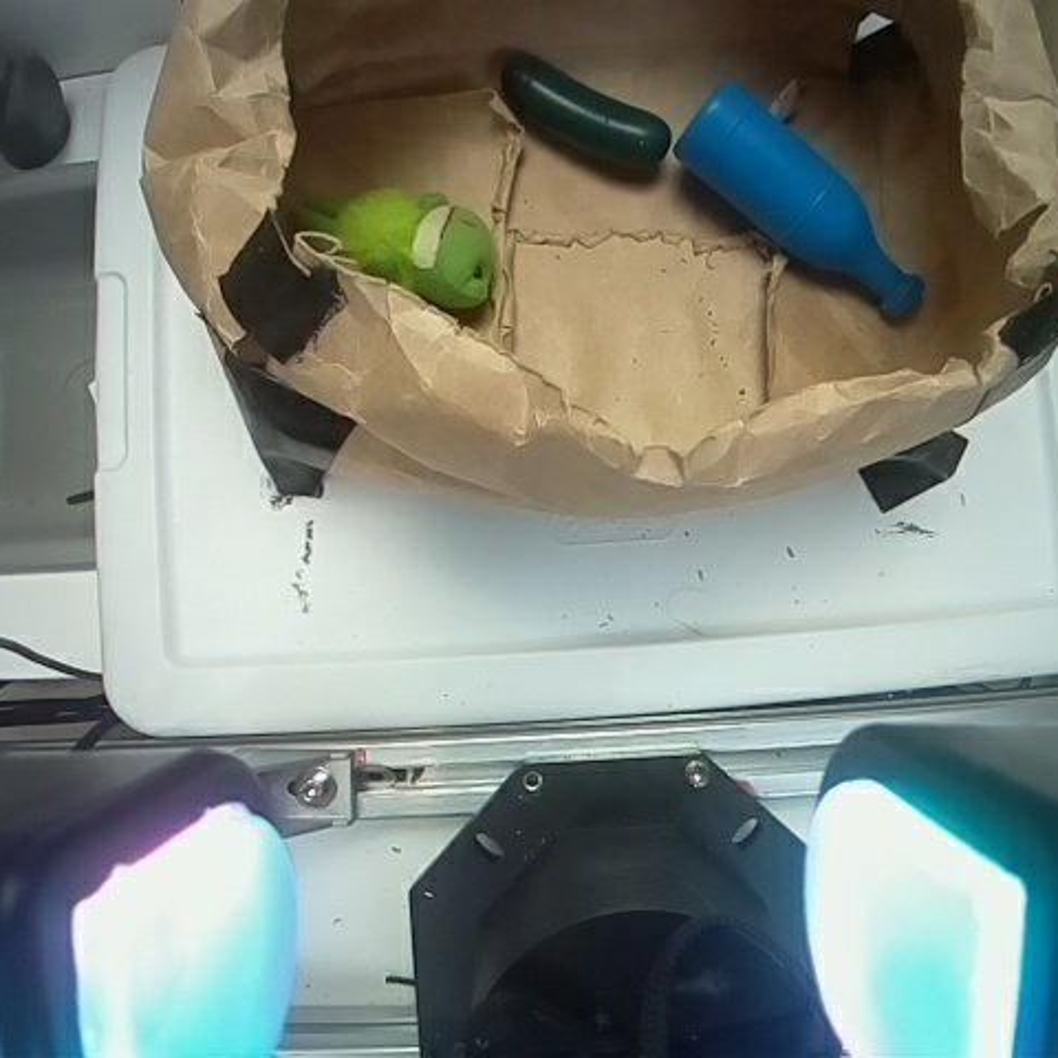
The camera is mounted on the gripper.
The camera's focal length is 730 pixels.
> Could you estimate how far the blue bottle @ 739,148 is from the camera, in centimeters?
It's 25.9cm away.
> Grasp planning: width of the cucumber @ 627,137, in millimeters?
I'd put it at 23mm.
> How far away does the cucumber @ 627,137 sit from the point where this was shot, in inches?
Roughly 10.9in.
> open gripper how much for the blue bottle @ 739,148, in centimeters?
It measures about 3.2cm.
